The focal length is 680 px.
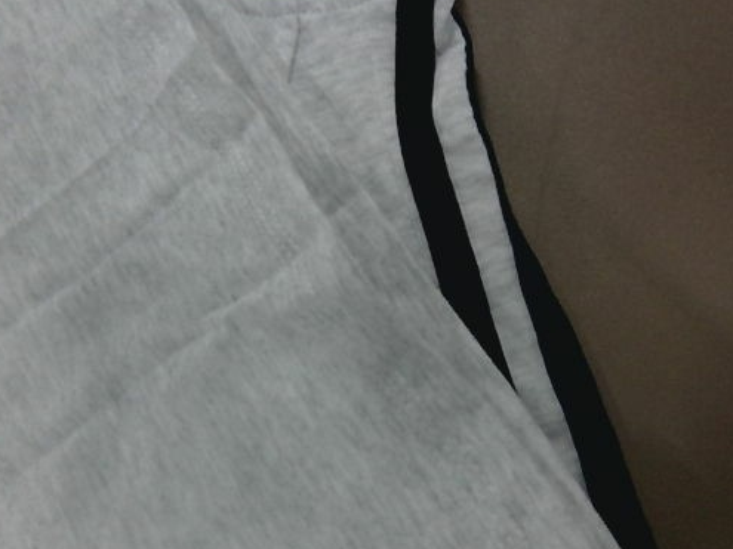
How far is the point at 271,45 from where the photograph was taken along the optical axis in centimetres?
20.3

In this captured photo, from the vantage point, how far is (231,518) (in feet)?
0.62

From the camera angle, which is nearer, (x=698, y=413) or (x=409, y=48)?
(x=698, y=413)

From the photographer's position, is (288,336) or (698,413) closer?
(698,413)

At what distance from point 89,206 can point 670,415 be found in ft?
0.57

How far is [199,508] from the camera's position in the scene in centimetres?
19.1

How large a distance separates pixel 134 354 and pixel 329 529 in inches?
2.96

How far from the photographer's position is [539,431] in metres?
0.17

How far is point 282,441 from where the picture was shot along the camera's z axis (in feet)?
0.62

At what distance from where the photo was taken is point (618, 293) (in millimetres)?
176

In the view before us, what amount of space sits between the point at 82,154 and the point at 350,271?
9.6 cm

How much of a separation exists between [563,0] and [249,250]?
4.47 inches

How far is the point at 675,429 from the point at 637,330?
26 mm

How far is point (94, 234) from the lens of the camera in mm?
211

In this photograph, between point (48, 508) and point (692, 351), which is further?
point (48, 508)

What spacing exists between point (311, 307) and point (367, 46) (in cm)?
7.7

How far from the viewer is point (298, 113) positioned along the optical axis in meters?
0.20

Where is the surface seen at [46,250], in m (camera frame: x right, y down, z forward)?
(-0.099, -0.007, 0.214)

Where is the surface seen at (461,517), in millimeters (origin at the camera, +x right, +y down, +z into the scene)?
(24, 61, 174)

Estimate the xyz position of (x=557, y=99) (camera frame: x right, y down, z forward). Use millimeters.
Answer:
(52, -48, 185)

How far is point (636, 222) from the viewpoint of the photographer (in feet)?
0.58
